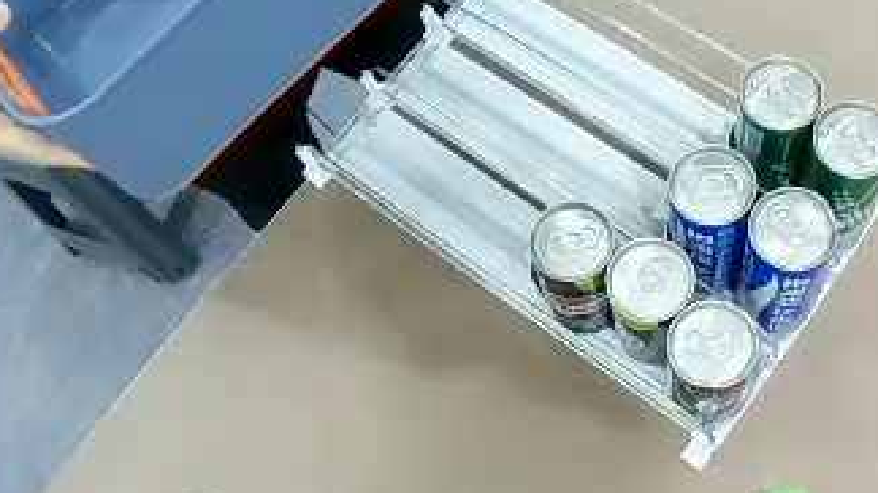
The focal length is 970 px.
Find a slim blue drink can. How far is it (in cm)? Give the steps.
Location: (795, 231)
Endpoints: (747, 256), (828, 266)
Size in the image = √((828 − 747)² + (266 − 256)²) = 82 px
Real size ≈ 4.7 cm
Distance from the camera = focal length × real size / size in the image = 970 × 4.7 / 82 = 55.6 cm
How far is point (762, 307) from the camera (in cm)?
59.8
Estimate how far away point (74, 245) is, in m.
1.804
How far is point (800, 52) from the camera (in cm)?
73.1
